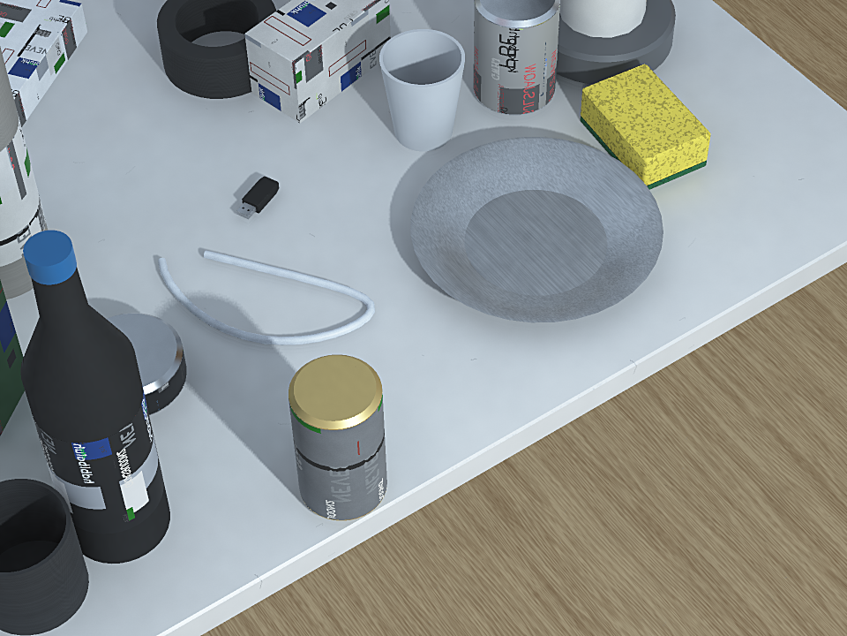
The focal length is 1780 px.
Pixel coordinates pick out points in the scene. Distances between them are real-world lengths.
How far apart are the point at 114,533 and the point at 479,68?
55.0cm

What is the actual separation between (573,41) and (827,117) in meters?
0.236

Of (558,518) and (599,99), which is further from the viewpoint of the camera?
(558,518)

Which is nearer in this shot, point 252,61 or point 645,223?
point 645,223

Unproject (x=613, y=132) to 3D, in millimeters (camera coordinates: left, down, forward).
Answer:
(-164, -159, 1531)

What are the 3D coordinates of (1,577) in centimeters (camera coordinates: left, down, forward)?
(28.5, 17.5, 119.8)

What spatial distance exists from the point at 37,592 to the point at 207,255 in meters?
0.363

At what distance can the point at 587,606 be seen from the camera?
2.342m

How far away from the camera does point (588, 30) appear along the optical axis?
159.9 centimetres

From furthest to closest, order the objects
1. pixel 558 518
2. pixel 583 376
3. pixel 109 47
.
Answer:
pixel 558 518
pixel 109 47
pixel 583 376

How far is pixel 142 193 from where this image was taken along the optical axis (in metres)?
1.535

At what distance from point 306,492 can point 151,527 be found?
0.115 meters

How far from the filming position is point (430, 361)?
1.411 m

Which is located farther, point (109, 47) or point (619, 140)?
point (109, 47)

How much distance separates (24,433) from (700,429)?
1.351 meters

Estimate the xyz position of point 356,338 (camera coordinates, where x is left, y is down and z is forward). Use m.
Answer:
(0.054, 0.017, 1.427)

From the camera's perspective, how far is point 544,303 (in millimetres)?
1437

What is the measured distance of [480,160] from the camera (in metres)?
1.528

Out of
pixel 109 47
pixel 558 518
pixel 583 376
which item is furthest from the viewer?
pixel 558 518

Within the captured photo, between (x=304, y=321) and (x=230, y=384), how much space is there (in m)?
0.085

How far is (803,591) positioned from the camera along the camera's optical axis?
7.716 feet

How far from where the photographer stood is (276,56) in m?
1.544

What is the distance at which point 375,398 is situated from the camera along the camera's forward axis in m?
1.236
